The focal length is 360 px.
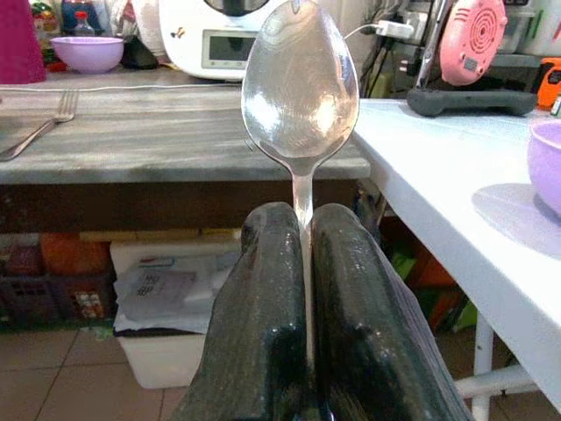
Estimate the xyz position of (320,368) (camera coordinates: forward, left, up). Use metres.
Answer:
(0.069, -0.008, -0.032)

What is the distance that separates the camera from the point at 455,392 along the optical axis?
0.055 metres

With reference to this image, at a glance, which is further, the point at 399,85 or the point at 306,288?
the point at 399,85

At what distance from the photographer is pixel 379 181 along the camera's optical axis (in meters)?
0.422

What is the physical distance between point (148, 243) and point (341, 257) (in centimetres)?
93.4

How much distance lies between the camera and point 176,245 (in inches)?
36.58

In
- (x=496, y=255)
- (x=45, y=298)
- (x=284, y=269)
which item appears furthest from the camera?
(x=45, y=298)

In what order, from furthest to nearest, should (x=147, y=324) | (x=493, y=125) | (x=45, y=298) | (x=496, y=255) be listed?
1. (x=45, y=298)
2. (x=147, y=324)
3. (x=493, y=125)
4. (x=496, y=255)

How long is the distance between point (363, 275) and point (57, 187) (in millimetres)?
387

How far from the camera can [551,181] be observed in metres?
0.271

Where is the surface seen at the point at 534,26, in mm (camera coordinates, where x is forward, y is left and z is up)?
(674, -485, 339)

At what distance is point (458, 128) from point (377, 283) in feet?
1.716

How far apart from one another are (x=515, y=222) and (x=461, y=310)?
0.815m

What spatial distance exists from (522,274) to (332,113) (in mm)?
187

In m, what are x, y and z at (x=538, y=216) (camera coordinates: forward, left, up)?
(0.287, -0.212, -0.010)

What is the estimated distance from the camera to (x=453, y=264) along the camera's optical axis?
288mm

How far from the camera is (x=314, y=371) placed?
71 mm

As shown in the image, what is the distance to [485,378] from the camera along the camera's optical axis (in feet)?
1.733

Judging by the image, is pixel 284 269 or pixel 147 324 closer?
pixel 284 269

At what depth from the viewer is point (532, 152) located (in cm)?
28.9

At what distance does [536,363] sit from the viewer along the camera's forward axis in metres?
0.210

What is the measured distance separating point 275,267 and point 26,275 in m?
1.134

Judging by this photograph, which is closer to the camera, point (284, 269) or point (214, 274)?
point (284, 269)
